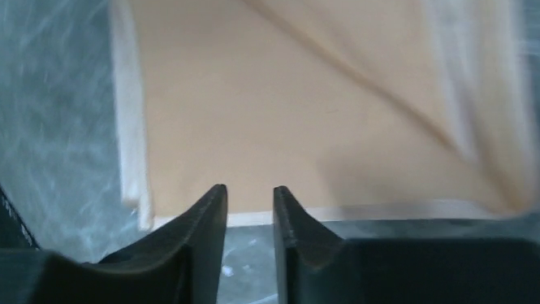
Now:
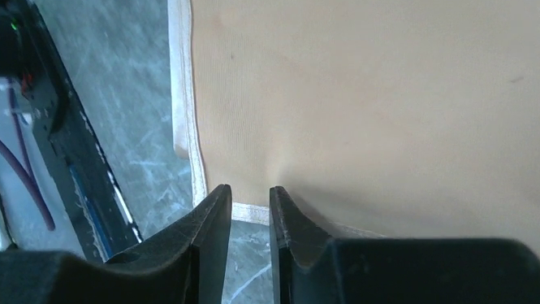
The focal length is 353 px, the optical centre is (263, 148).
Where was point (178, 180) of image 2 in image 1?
[119, 237]
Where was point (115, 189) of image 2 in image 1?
hidden
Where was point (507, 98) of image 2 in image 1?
[328, 138]
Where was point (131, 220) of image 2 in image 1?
hidden
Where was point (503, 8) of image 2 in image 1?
[318, 96]
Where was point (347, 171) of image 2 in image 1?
[255, 194]
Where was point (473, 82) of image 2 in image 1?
[312, 132]
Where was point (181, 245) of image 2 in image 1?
on the gripper
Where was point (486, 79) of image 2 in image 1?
[317, 129]
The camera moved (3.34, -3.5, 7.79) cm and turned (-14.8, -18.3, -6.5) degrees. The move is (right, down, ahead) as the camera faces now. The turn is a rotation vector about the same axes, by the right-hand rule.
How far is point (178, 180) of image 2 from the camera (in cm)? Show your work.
Same point in image 1: (119, 237)
Lens distortion: small
Corrected for the turn = (119, 237) rotated by (14.8, 18.3, 6.5) degrees = (238, 131)
Parallax in x = 238 - 178 = 60 px
Pixels from centre = 238 - 263 = -25 px
Depth = (focal length * move right - pixels from centre * move ahead) / parallax = (353 * 3.34 - (-25) * 7.79) / 60 = (1179.02 - (-194.75)) / 60 = 1373.77 / 60 = 22.9 cm
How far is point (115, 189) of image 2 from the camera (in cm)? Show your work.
Same point in image 1: hidden, so can't triangulate
Depth by eye ~ 29.5 cm
